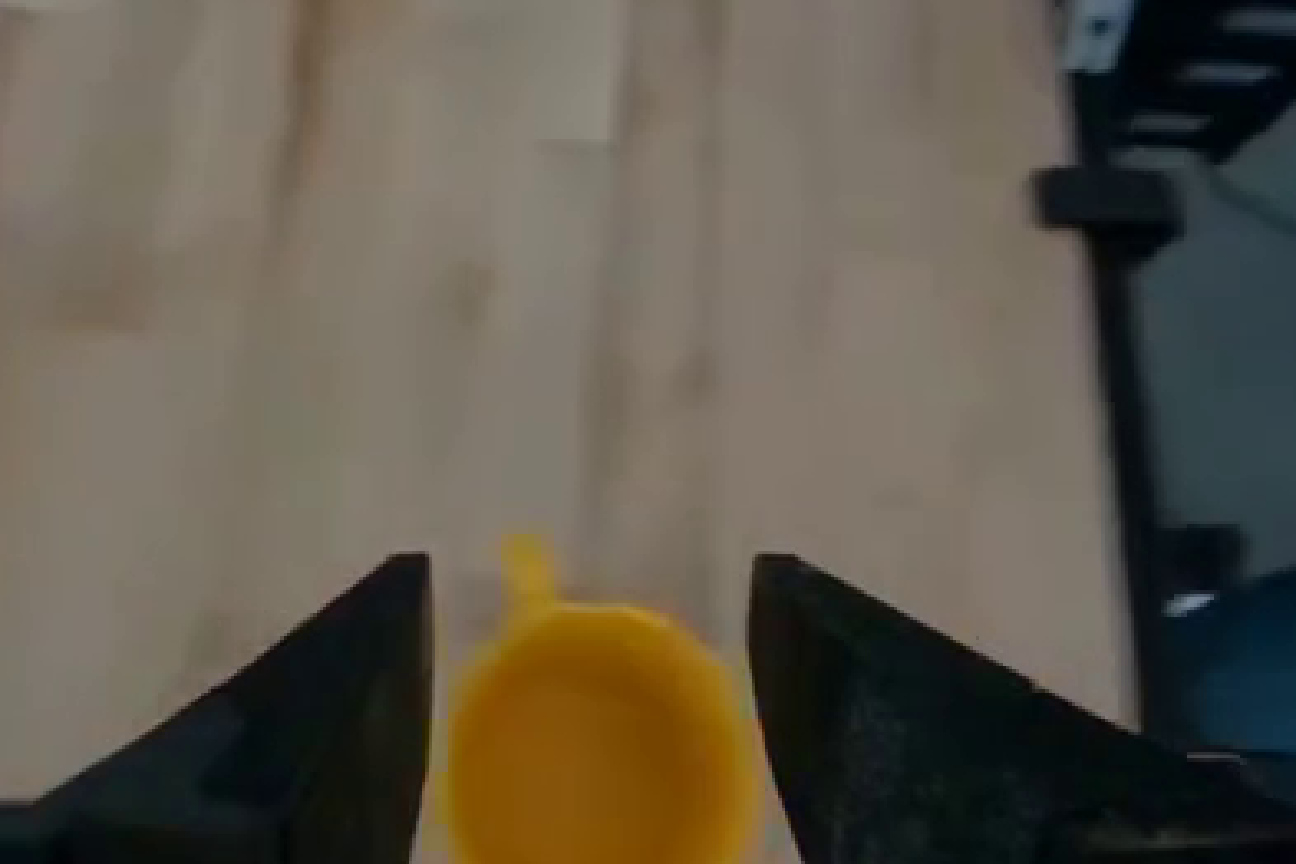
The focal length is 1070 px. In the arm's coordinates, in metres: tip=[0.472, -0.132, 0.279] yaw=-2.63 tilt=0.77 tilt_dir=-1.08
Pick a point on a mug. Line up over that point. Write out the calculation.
Mug: at (585, 773)
Going straight down, the gripper lands at: (529, 804)
Offset right in the image: about 0.017 m
Offset up in the image: about 0.010 m
Image right, in the arm's axes = (cos(yaw), sin(yaw)) = (cos(-2.63), sin(-2.63)) = (-0.872, -0.490)
Image up, in the arm's axes = (-sin(yaw), cos(yaw)) = (0.490, -0.872)
Move = offset right * image right + offset up * image up = 0.017 * (-0.872, -0.490) + 0.010 * (0.490, -0.872) = (-0.010, -0.017) m
Goal = tip + move = (0.472, -0.132) + (-0.010, -0.017) = (0.462, -0.149) m
Distance to move = sqrt((-0.010)^2 + (-0.017)^2) = 0.01972 m
Lined up before the move (within 0.02 m)? 0.01972 < 0.02, so yes
